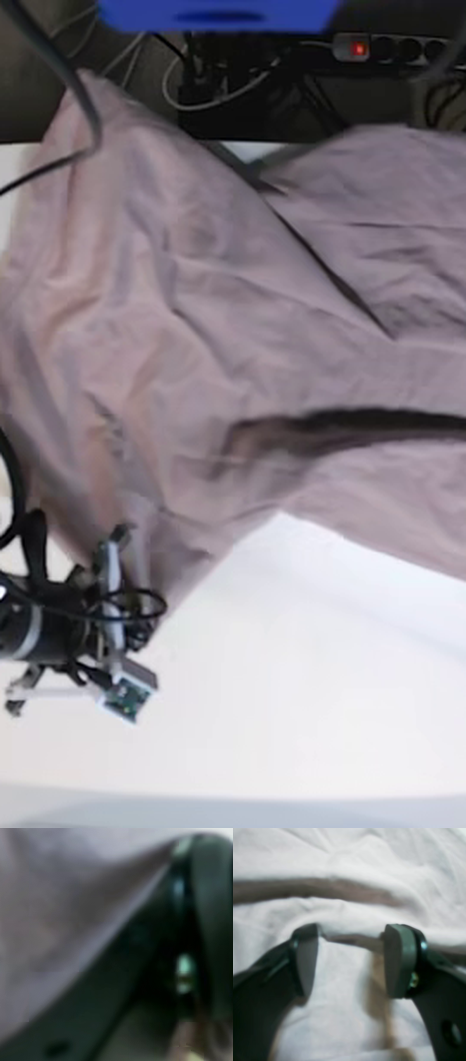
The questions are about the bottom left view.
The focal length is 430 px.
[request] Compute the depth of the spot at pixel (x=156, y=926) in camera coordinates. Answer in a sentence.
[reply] The distance from the camera to the spot at pixel (x=156, y=926) is 89mm.
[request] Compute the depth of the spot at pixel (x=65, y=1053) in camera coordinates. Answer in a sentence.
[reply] The distance from the camera to the spot at pixel (x=65, y=1053) is 63mm.
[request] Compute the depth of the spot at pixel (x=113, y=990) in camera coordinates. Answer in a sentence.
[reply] The distance from the camera to the spot at pixel (x=113, y=990) is 75mm.
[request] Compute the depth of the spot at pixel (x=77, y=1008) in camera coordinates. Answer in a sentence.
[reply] The distance from the camera to the spot at pixel (x=77, y=1008) is 72mm.
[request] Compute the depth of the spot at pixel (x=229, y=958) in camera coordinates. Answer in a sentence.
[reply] The distance from the camera to the spot at pixel (x=229, y=958) is 96mm.
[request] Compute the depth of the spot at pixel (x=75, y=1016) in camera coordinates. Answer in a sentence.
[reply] The distance from the camera to the spot at pixel (x=75, y=1016) is 71mm.
